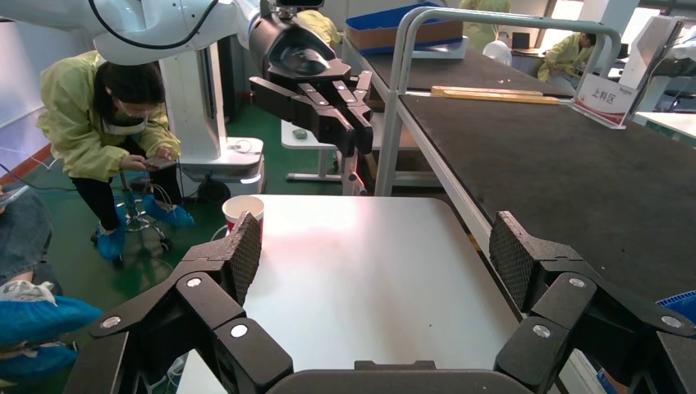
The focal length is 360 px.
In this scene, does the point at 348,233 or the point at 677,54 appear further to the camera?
the point at 677,54

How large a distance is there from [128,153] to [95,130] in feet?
0.483

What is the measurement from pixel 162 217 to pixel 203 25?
1586mm

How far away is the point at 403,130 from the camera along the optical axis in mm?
1238

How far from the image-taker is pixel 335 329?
622 mm

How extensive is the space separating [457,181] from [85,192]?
1.592 m

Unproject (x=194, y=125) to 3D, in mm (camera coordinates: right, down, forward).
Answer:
(-884, -424, 2027)

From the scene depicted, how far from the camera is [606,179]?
67.6 cm

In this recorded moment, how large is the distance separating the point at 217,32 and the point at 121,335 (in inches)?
20.69

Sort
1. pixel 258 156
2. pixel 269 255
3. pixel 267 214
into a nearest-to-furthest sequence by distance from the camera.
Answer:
pixel 269 255 < pixel 267 214 < pixel 258 156

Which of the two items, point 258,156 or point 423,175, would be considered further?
point 258,156

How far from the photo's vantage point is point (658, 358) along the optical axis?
80mm

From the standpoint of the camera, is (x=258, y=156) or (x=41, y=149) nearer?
(x=258, y=156)

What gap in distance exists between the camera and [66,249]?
1878mm

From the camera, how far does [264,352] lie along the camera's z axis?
0.075 m

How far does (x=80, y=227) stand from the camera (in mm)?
2033

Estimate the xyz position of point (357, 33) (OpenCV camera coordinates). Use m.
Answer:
(0.032, -0.779, 1.659)

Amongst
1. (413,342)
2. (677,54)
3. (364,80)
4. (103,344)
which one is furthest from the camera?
(677,54)

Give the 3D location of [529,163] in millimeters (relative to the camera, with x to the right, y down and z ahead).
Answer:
(360, -74, 716)

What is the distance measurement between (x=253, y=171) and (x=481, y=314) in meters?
1.836

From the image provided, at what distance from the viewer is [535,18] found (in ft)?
3.415

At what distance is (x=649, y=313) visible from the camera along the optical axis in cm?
8.9

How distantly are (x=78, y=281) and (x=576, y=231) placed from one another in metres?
2.020
